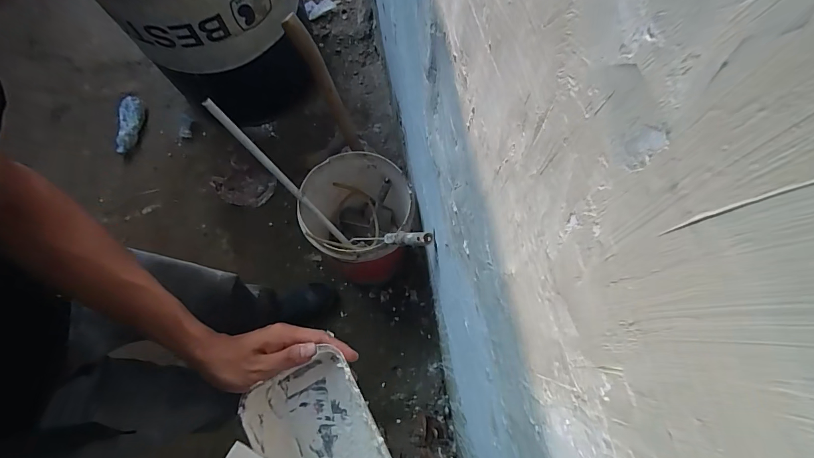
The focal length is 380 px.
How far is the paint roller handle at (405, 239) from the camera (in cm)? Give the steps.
Edges: (383, 237), (433, 239)
True size: about 11.3 cm
Apparent size = sqrt((433 - 383)^2 + (239 - 237)^2) = 50 px
Distance = focal length * true size / apparent size = 380 * 11.3 / 50 = 85.9 cm
